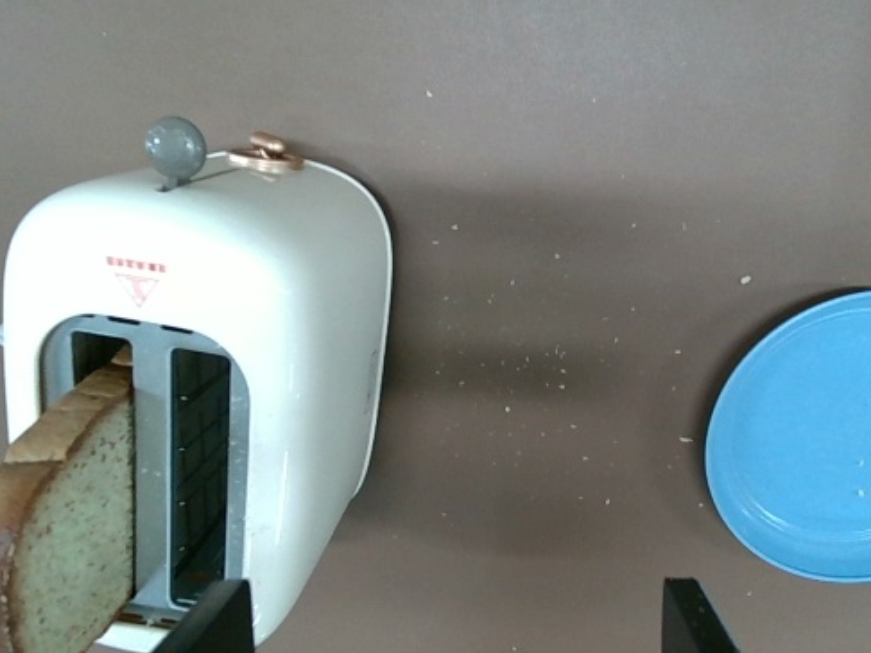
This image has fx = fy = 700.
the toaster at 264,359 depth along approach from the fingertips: 11.6 cm.
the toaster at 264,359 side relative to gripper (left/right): Left.
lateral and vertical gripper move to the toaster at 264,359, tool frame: Left: 8.5 cm, then up: 4.1 cm.
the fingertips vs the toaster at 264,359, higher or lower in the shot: Lower.
